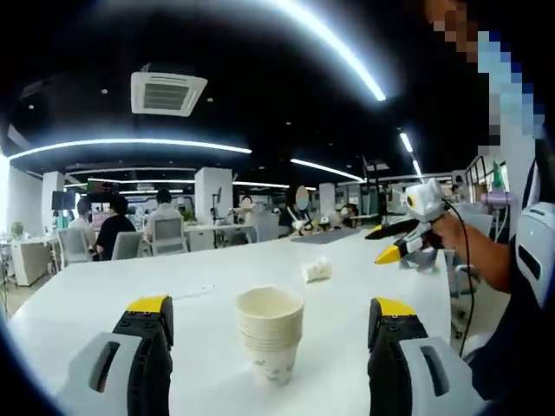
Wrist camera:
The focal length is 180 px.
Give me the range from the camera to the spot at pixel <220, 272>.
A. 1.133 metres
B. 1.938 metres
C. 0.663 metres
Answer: C
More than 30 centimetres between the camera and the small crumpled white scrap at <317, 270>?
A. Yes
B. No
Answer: A
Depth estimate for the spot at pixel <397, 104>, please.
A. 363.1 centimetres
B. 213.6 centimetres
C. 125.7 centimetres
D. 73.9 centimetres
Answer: B
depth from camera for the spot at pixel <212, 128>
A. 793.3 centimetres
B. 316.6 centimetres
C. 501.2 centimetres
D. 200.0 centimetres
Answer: B
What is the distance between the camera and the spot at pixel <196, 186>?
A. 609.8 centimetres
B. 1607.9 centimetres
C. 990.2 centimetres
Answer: A
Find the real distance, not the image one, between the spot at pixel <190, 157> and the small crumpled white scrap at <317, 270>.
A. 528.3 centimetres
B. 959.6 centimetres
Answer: A
